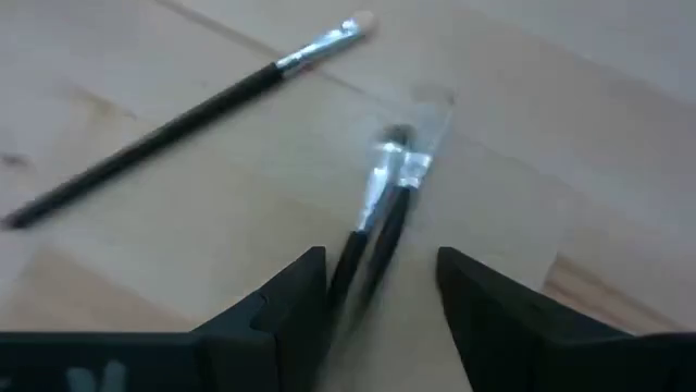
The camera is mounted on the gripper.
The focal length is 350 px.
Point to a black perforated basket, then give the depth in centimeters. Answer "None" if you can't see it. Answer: None
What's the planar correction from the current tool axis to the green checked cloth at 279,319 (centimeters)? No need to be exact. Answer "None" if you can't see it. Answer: None
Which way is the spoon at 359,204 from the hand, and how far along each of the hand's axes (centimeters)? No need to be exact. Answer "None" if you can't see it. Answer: None
